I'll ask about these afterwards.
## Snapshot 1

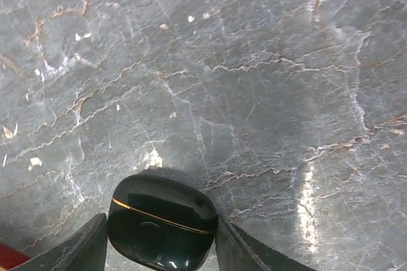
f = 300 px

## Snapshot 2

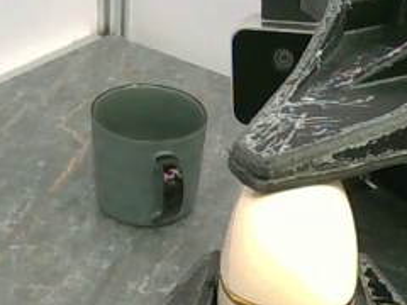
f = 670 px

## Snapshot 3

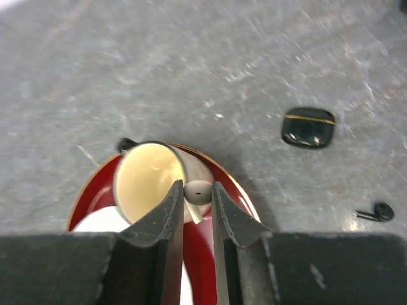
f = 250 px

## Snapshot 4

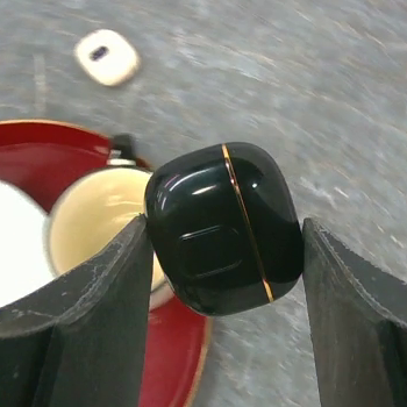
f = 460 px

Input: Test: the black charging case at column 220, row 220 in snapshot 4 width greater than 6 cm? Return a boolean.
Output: false
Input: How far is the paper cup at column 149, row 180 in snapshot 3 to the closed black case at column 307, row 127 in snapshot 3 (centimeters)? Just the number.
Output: 18.9
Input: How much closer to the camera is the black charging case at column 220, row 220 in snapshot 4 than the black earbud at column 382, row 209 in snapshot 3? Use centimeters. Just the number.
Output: 10.4
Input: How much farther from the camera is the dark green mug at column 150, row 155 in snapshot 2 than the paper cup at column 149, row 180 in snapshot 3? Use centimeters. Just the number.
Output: 18.8
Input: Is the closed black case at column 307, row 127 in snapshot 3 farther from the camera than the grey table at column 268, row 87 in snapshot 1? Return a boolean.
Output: true
